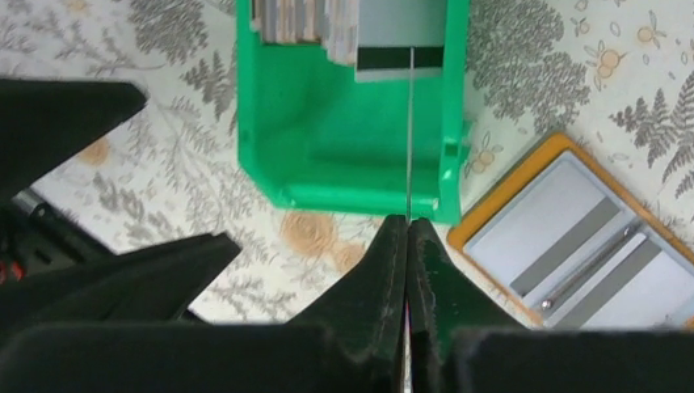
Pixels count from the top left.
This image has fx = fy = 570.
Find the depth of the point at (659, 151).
32.5 cm or so.
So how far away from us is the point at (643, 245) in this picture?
About 33.2 cm from the camera.
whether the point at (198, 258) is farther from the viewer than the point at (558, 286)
No
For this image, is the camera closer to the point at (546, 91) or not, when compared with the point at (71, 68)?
Yes
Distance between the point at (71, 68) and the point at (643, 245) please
It's about 40.8 cm.
